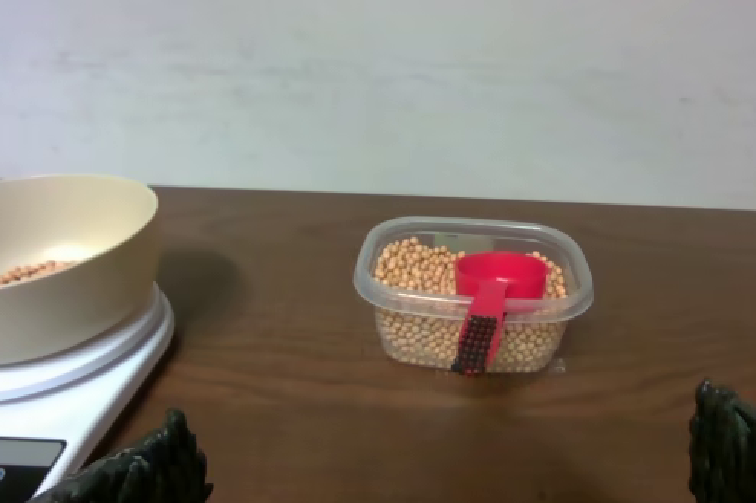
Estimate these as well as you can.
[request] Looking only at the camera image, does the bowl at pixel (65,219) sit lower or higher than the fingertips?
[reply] In the camera image, the bowl at pixel (65,219) appears higher than the fingertips.
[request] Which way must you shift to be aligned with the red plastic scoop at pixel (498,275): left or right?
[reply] Right, no doubt.
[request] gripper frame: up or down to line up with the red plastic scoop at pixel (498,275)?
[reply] Move the gripper down.
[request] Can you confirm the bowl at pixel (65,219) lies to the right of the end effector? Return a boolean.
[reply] false
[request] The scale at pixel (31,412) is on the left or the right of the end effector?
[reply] The scale at pixel (31,412)? left.
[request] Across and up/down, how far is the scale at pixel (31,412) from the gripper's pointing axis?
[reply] Go 22.7 cm left and 11.7 cm down.
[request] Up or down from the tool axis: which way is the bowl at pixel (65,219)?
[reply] It's down in the gripper's frame.
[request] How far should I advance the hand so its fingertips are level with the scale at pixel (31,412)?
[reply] About 14.7 cm along the axis.
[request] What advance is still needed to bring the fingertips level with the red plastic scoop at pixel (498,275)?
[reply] 24.6 cm forward.
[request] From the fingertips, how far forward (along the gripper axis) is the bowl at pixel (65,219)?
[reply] About 28.2 cm.
